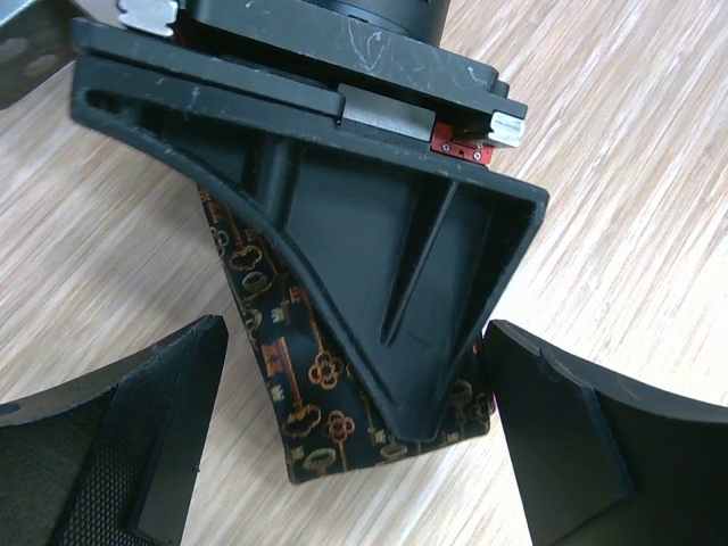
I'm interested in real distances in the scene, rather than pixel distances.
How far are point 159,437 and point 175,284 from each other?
0.271 ft

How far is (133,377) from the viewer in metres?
0.093

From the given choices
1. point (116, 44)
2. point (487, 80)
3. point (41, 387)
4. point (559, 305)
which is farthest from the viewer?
point (559, 305)

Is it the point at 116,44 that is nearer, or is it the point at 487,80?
the point at 116,44

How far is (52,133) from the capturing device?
170 mm

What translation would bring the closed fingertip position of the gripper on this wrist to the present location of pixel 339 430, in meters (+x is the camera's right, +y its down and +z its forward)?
(-0.004, 0.028, -0.016)

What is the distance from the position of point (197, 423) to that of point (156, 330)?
2.31 inches

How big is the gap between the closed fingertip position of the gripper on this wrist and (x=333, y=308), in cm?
3.3

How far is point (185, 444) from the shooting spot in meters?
0.116

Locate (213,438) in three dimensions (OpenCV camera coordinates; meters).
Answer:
(-0.057, 0.061, 0.167)

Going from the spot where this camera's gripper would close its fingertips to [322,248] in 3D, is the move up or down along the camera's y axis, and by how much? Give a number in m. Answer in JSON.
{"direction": "up", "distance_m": 0.025}

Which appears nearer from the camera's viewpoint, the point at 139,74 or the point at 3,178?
the point at 139,74

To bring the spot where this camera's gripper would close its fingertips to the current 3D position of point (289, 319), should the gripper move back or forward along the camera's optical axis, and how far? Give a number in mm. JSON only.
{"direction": "back", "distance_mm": 23}

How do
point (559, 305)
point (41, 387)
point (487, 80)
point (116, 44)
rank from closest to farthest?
point (116, 44) < point (487, 80) < point (41, 387) < point (559, 305)

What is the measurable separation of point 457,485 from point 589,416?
4.52 inches

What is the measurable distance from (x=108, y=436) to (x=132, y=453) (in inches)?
0.41

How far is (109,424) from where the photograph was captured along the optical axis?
0.081 meters

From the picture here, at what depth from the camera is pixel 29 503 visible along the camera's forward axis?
6.2 centimetres

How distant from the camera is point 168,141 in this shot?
0.095 metres

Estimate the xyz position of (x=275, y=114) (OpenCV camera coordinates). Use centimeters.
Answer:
(-1.9, -3.4, 9.4)

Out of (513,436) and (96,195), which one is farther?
(96,195)

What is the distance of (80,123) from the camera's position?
8.3 centimetres

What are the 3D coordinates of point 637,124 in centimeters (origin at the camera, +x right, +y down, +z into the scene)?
(13.8, -7.7, 22.4)

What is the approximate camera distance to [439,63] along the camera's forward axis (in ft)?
0.331

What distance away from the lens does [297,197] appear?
4.31 inches

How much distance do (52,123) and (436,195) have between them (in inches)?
6.11

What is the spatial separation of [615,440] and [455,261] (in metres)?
0.060
